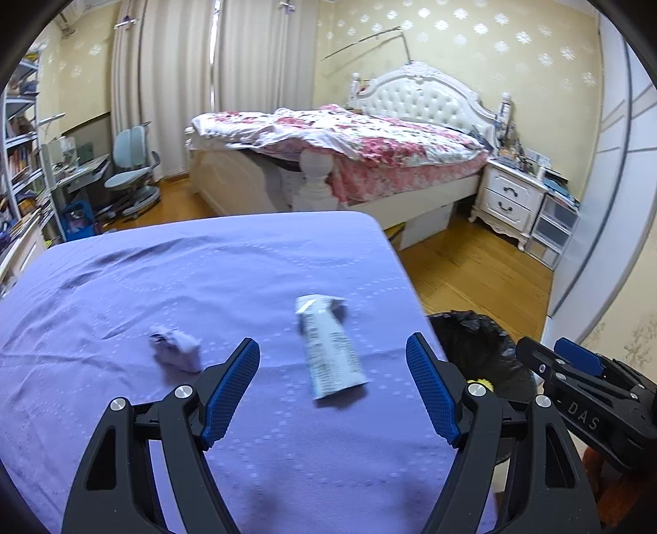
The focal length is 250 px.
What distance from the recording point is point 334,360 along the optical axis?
0.541 ft

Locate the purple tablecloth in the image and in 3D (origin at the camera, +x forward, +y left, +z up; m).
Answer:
(205, 266), at (0.268, 0.144, 0.011)

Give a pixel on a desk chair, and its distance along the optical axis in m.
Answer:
(132, 164), 1.580 m

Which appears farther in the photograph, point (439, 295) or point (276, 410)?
point (439, 295)

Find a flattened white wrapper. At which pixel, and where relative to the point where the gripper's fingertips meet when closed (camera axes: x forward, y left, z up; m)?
[331,353], offset (0.038, -0.001, -0.019)

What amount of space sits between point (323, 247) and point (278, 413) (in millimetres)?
200

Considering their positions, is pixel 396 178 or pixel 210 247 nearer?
pixel 210 247

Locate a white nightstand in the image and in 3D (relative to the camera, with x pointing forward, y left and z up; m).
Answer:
(509, 196), at (1.440, -1.317, 0.582)

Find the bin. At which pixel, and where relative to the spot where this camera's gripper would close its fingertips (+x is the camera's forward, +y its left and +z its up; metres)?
(472, 333), offset (0.245, -0.244, -0.063)

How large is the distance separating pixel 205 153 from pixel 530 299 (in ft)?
7.42

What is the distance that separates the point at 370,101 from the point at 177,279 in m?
2.94

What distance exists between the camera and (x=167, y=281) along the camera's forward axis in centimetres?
24.4

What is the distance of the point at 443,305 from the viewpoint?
1061 mm

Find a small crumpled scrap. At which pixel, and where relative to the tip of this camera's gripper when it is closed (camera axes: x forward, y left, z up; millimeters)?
[177, 349], offset (23, 112, -19)

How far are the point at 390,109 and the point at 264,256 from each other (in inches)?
105.47

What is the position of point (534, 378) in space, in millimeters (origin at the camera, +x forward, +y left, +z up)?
(279, -326, -164)

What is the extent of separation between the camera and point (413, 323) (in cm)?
21.3

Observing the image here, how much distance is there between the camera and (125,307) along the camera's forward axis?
8.18 inches

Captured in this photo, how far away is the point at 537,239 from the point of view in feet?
4.63

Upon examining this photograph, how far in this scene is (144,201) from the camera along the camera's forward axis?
166.0 cm

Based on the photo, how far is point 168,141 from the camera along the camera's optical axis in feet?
6.43

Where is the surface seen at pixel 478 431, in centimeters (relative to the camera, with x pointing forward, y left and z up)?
(5.1, -4.1, -4.3)
